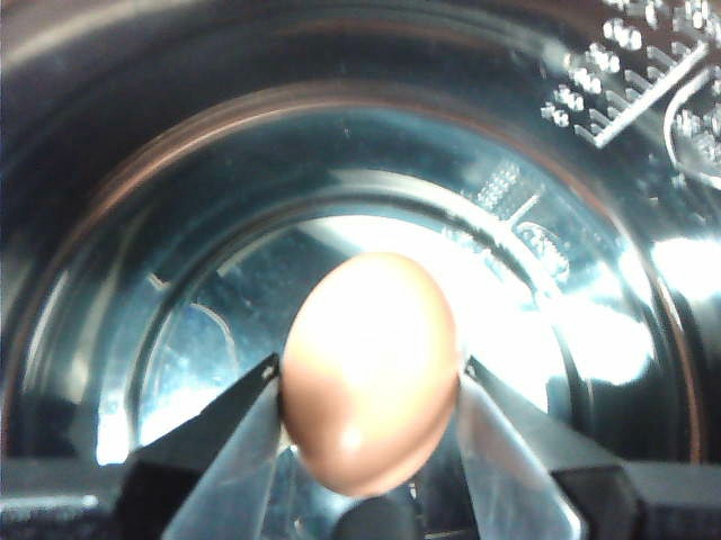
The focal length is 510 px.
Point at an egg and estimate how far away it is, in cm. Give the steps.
Pixel: (368, 365)
Endpoints: (370, 253), (370, 495)
Apparent size = 495 - 253 = 242 px
Actual size ≈ 5.4 cm
Distance from the camera = focal length · actual size / apparent size = 510 · 5.4 / 242 = 11.4 cm
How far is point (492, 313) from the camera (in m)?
0.18
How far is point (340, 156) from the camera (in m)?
0.17
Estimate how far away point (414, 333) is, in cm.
10.9
